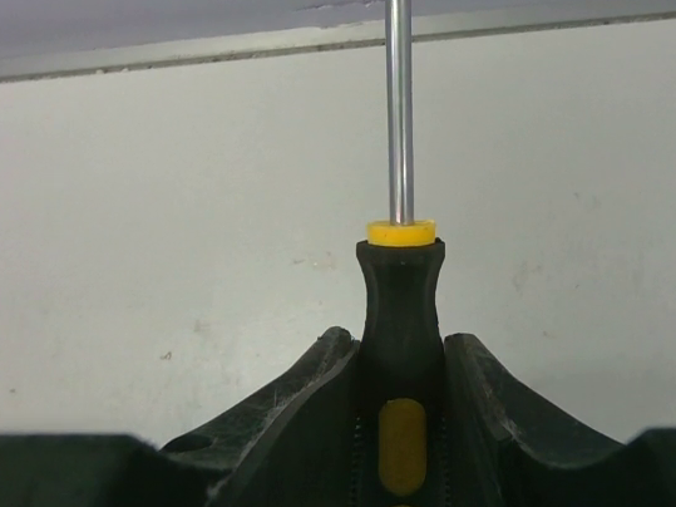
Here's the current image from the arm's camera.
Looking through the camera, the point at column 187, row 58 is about 22.2 inches away.
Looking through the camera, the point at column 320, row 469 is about 3.2 inches away.
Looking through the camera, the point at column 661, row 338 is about 16.8 inches away.
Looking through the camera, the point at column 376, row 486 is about 5.1 inches away.
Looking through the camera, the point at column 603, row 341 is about 17.1 inches away.
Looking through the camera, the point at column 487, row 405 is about 3.4 inches away.
